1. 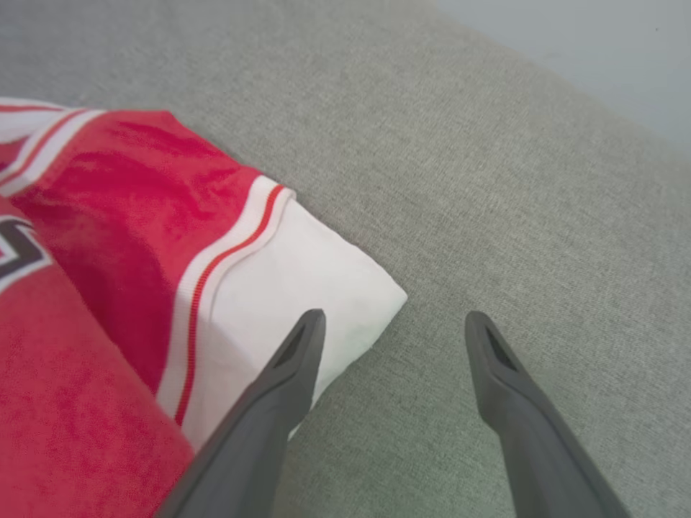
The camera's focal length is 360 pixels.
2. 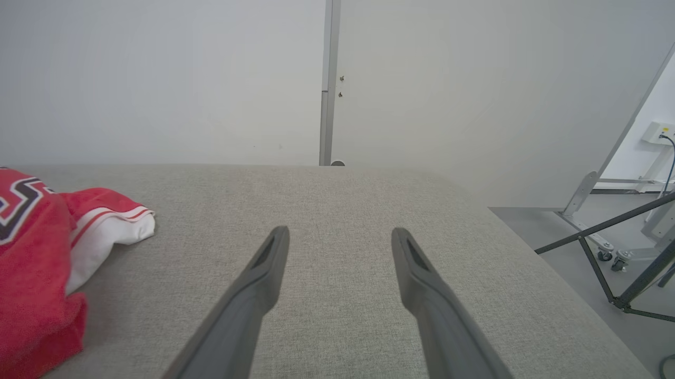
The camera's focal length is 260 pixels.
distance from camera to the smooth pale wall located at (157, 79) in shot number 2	20 inches
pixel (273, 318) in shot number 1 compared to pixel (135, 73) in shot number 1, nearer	pixel (273, 318) in shot number 1
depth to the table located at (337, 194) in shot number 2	14 inches
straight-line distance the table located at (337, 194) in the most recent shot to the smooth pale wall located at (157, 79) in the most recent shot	18 inches
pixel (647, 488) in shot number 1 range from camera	5 inches
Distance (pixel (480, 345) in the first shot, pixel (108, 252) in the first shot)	6 inches
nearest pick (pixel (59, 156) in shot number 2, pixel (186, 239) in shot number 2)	pixel (186, 239) in shot number 2
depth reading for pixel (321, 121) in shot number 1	7 inches
